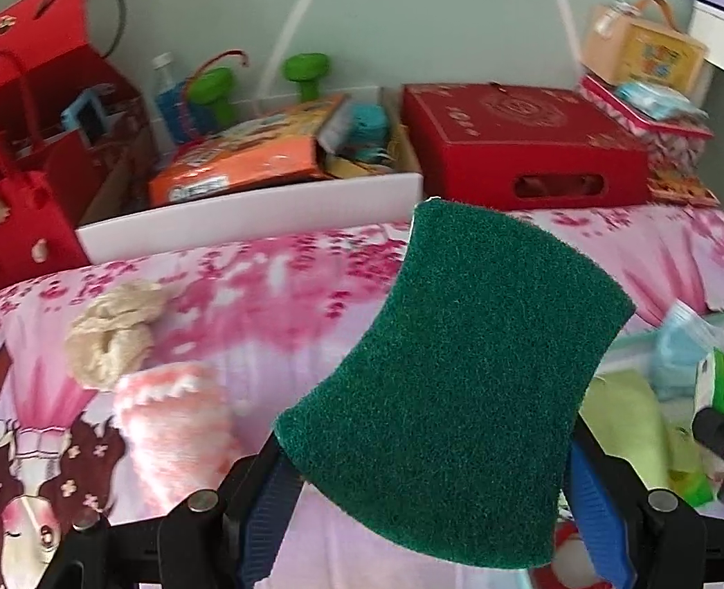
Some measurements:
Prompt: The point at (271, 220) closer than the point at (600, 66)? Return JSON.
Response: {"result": true}

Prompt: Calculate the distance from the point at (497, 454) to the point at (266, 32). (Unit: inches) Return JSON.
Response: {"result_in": 26.6}

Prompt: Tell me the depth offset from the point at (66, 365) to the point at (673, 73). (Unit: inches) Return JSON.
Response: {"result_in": 8.5}

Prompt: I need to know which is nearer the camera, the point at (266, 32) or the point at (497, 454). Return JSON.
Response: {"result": "point at (497, 454)"}

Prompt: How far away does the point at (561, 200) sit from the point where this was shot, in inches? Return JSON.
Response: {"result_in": 20.2}

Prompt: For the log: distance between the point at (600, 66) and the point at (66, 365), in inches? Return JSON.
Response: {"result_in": 33.7}

